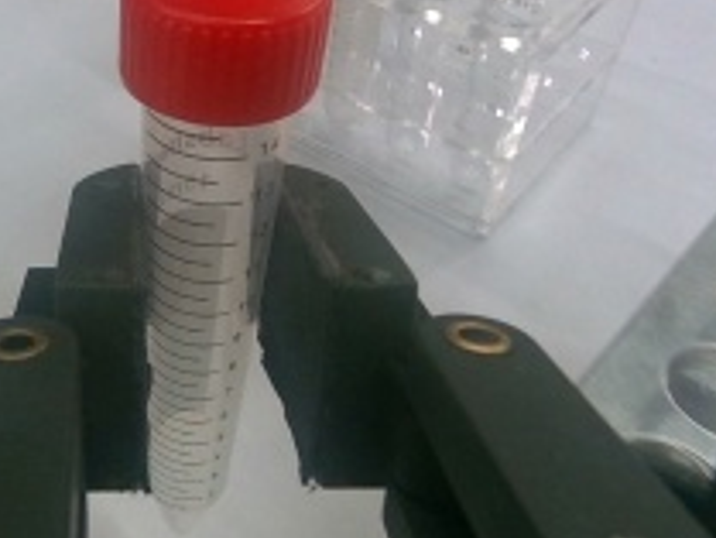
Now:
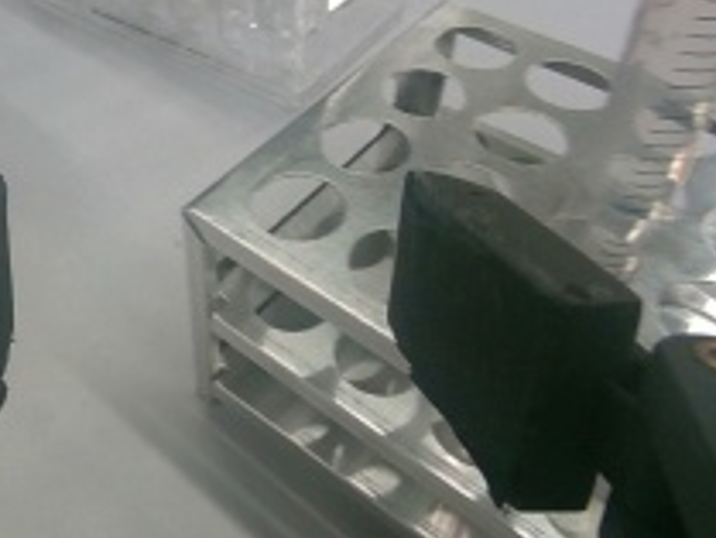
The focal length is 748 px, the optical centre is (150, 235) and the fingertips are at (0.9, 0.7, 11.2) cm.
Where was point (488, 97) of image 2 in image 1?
out of view
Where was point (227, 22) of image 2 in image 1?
[398, 129]
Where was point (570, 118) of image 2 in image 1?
out of view
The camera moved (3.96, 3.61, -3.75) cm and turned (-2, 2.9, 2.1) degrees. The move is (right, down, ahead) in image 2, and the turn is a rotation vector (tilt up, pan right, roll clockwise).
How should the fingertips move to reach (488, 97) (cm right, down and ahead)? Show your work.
In image 1: out of view, so can't triangulate
Depth by eye: about 16.7 cm
Right of the camera = (x - centre x) * depth / focal length = (488 - 150) * 16.7 / 748 = 7.5 cm
Down from the camera = (y - centre y) * depth / focal length = (97 - 235) * 16.7 / 748 = -3.1 cm
From the fingertips = (right, down, depth) - fingertips = (7.5, -3.1, 16.7) - (0.9, 0.7, 11.2) = (6.6, -3.8, 5.5) cm
Between the fingers? no
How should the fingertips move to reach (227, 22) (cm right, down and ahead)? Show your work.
In image 1: (398, 129)
Lens distortion: small
Without the rotation = (398, 129) rotated by (2, -2.9, -2.1) degrees = (353, 96)
Disparity in x = 353 - 227 = 126 px
Pixels from centre = 353 - 150 = 203 px
Depth = (focal length * move right - pixels from centre * move ahead) / disparity = (748 * 3.96 - 203 * (-3.75)) / 126 = (2962.08 - (-761.25)) / 126 = 3723.33 / 126 = 29.6 cm
Right of the camera = (x - centre x) * depth / focal length = (227 - 150) * 29.6 / 748 = 3.0 cm
Down from the camera = (y - centre y) * depth / focal length = (22 - 235) * 29.6 / 748 = -8.4 cm
From the fingertips = (right, down, depth) - fingertips = (3.0, -8.4, 29.6) - (0.9, 0.7, 11.2) = (2.1, -9.1, 18.4) cm
Between the fingers? no
